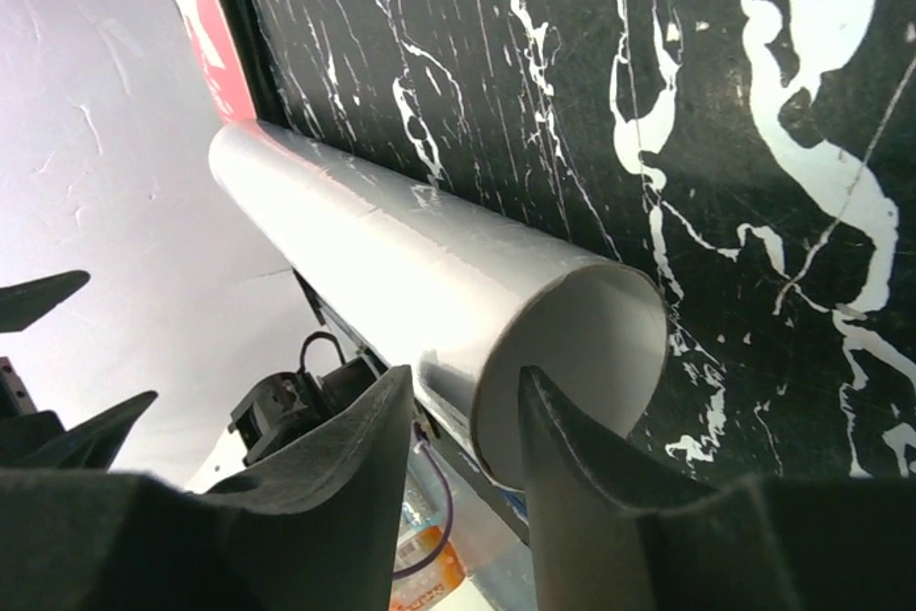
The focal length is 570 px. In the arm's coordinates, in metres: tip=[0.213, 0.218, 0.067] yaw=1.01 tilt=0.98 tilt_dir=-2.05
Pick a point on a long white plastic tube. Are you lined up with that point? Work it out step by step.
Long white plastic tube: at (476, 298)
Spot straight below the gripper: (465, 377)
Error right in the picture ≈ -0.009 m
Error up in the picture ≈ 0.017 m
Picture right, in the arm's axes = (cos(yaw), sin(yaw)) = (cos(1.01), sin(1.01)) = (0.532, 0.847)
Picture up, in the arm's axes = (-sin(yaw), cos(yaw)) = (-0.847, 0.532)
Move = error right × picture right + error up × picture up = -0.009 × (0.532, 0.847) + 0.017 × (-0.847, 0.532) = (-0.019, 0.001) m
New position = tip + move = (0.213, 0.218) + (-0.019, 0.001) = (0.194, 0.219) m
Length of the move = √((-0.019)² + 0.001²) = 0.019 m
Lined up (within 0.02 m)? 0.019 < 0.02, so yes
